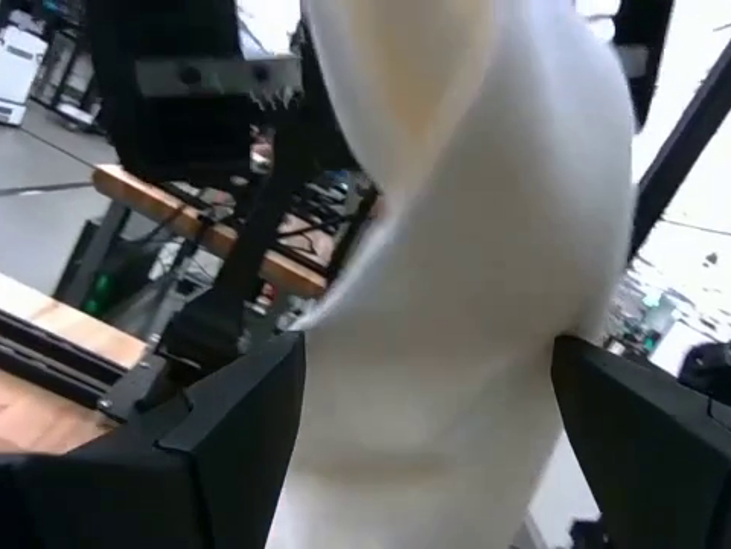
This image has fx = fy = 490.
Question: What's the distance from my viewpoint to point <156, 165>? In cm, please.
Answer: Estimated at 16.4 centimeters.

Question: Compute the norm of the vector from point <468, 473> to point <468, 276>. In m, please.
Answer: They're about 0.055 meters apart.

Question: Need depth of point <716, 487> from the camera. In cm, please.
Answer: It's about 5.9 centimeters away.

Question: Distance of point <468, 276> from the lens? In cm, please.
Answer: It's 11.1 centimeters away.

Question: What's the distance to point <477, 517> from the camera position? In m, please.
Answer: 0.132 meters from the camera.

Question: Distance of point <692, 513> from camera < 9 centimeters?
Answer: yep

